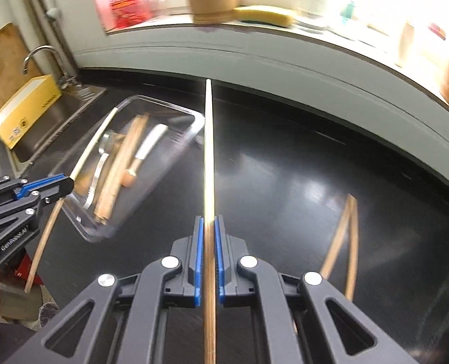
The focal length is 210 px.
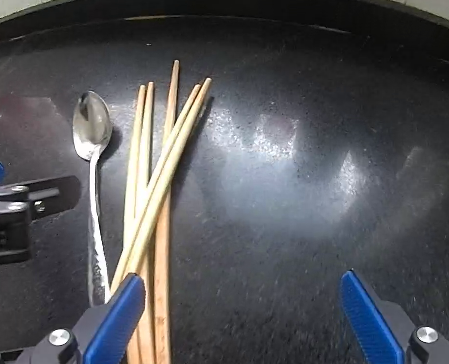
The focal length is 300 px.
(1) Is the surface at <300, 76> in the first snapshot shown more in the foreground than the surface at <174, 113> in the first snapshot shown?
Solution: yep
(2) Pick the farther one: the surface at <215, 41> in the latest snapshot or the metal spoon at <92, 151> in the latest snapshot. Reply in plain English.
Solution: Farther: the surface at <215, 41> in the latest snapshot
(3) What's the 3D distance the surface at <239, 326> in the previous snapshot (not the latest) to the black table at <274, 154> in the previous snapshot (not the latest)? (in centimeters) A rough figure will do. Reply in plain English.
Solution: My estimate is 27 cm.
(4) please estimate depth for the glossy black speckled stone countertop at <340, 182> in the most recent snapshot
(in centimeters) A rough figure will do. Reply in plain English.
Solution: Around 18 cm.
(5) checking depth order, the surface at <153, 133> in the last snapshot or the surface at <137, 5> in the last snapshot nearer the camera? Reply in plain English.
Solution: That's the surface at <153, 133> in the last snapshot.
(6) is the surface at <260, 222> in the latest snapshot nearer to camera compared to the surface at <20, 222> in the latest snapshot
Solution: nope
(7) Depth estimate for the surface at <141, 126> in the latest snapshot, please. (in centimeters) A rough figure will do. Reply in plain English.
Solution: Close to 21 cm.
